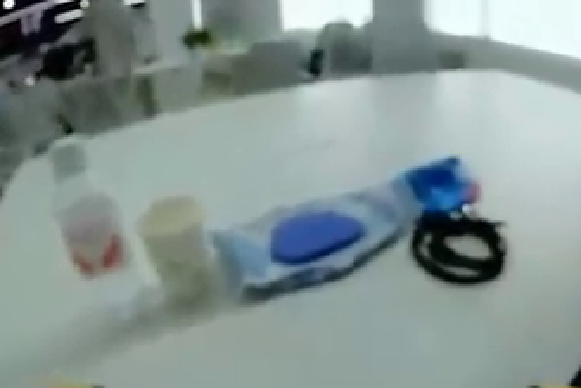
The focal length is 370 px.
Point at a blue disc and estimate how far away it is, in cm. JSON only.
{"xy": [306, 238], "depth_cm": 40.4}
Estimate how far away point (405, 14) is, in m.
2.70
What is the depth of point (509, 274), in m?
0.35
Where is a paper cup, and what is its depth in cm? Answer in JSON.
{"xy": [172, 226], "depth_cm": 30.5}
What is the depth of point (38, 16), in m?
1.94
